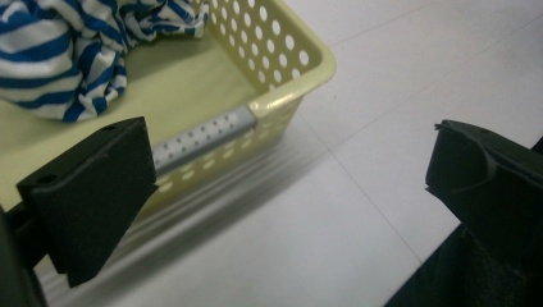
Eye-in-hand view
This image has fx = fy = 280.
Which is at less depth: pixel [167, 46] or pixel [132, 17]?
Answer: The closer one is pixel [132, 17].
Point to a striped cloth. If it isn't there, say "skip".
Answer: [69, 58]
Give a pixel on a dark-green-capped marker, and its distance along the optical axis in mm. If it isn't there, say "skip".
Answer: skip
How far apart, point to point, are pixel [393, 248] and pixel [226, 266]?
Answer: That's roughly 121 mm.
